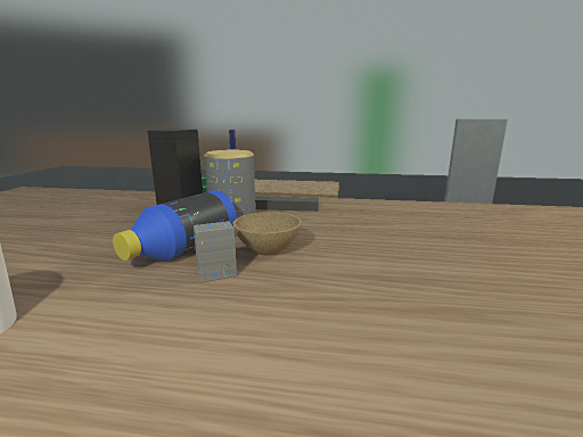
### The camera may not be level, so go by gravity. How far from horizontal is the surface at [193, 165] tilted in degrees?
90

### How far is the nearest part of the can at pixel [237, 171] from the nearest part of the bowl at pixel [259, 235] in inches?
2.3

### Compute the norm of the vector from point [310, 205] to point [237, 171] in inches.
6.4

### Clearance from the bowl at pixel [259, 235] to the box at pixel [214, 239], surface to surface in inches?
0.8

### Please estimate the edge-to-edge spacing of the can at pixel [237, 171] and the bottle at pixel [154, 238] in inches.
0.9

